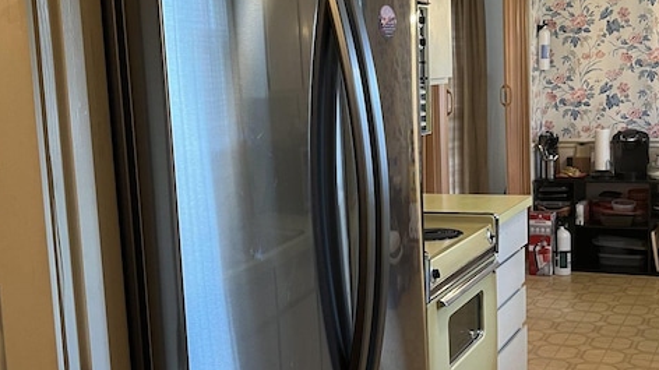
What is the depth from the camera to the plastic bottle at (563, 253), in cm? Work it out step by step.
Edge pixels: (563, 224), (562, 276)
Physical span parallel to the image plane: about 34.6 cm
Span in the image = sqrt((563 - 562)^2 + (276 - 224)^2) = 52 px
Focal length: about 890 px
Depth = focal length * physical span / span in the image = 890 * 34.6 / 52 = 592.2 cm
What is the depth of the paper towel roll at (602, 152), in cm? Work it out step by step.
Edge pixels: (603, 128), (601, 172)
Physical span parallel to the image plane: about 30.2 cm
Span in the image = sqrt((603 - 601)^2 + (172 - 128)^2) = 44 px
Depth = focal length * physical span / span in the image = 890 * 30.2 / 44 = 610.9 cm
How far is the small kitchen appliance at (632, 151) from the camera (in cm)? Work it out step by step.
Edge pixels: (629, 128), (629, 181)
Physical span parallel to the image plane: about 36.5 cm
Span in the image = 181 - 128 = 53 px
Depth = focal length * physical span / span in the image = 890 * 36.5 / 53 = 612.9 cm
